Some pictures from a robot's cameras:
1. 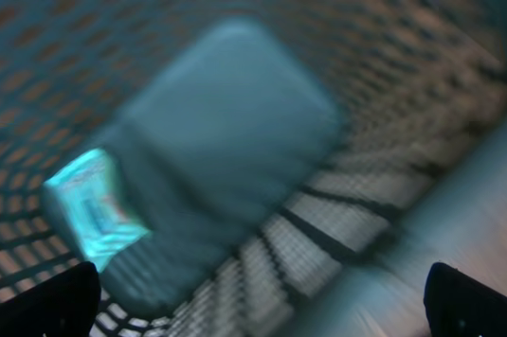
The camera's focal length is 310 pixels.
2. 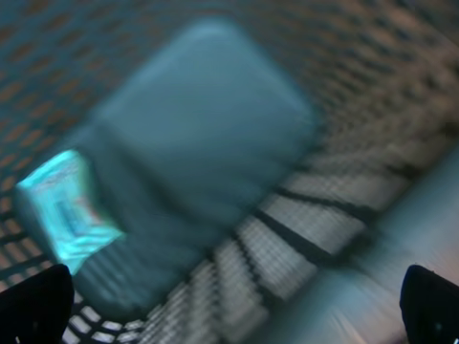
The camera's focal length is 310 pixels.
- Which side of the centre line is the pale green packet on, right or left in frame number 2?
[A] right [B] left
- [B]
